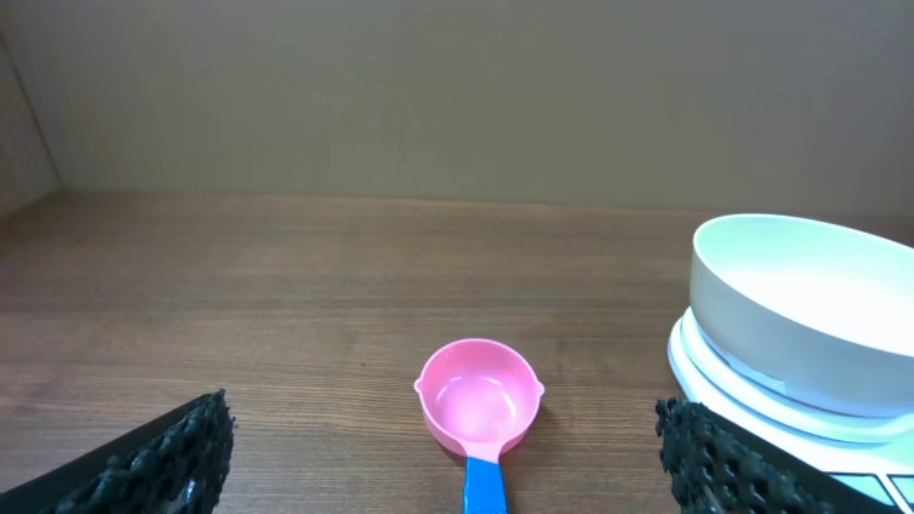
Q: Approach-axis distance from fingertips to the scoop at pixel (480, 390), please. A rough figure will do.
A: 176mm.
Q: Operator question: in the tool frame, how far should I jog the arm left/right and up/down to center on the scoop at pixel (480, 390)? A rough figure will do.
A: Right by 16mm, then down by 150mm.
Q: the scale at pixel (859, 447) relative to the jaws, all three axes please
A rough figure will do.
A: Right by 235mm, then down by 145mm, then forward by 122mm.
